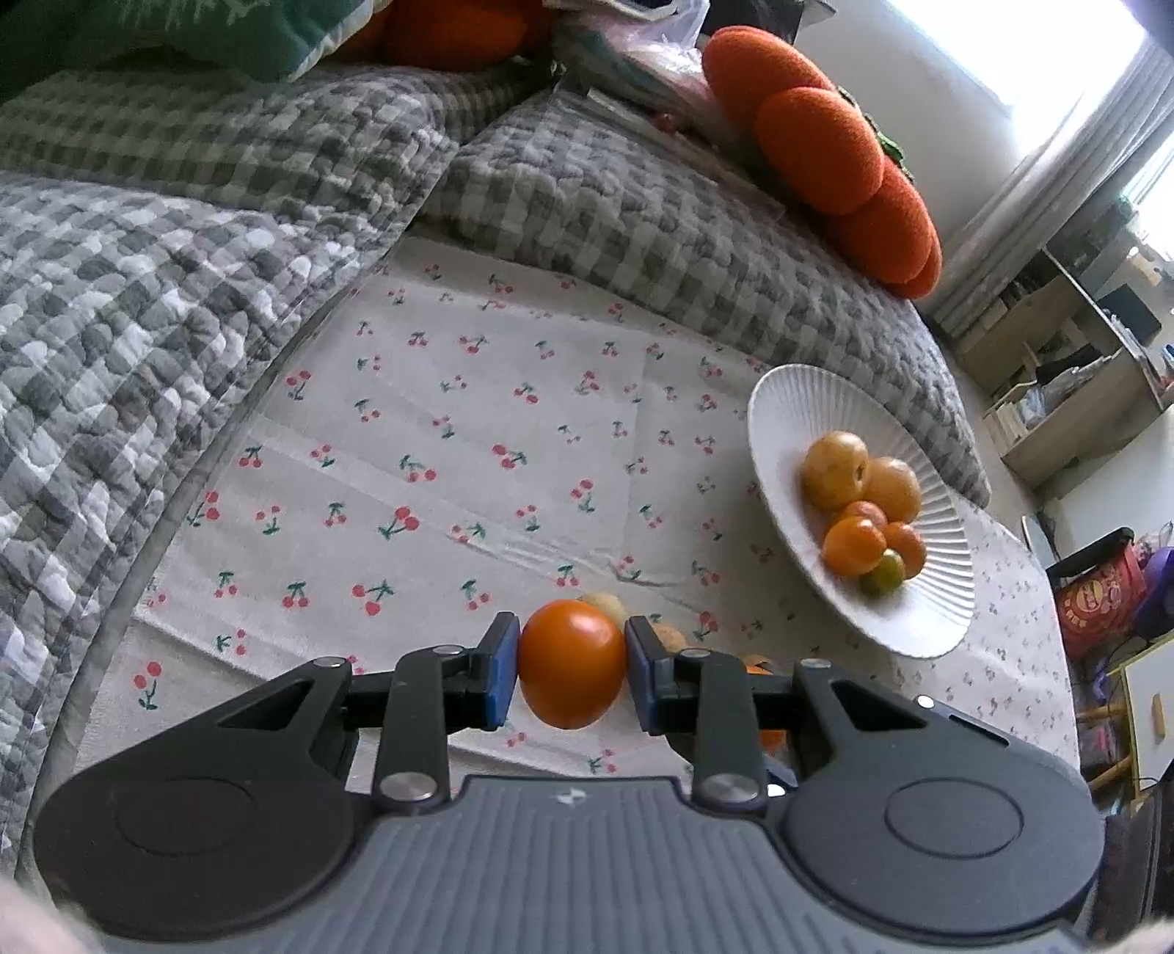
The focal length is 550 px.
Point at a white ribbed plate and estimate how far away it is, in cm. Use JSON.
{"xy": [800, 402], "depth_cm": 34.3}
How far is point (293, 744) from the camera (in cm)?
6.4
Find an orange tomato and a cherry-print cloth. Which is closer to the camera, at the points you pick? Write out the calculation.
Orange tomato: pixel (572, 654), depth ≈ 13.6 cm
Cherry-print cloth: pixel (486, 435), depth ≈ 27.2 cm
Compare the depths: 13.6 < 27.2
Answer: orange tomato
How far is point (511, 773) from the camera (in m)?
0.19
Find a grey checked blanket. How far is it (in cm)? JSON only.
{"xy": [556, 190], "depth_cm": 32.8}
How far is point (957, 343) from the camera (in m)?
1.94
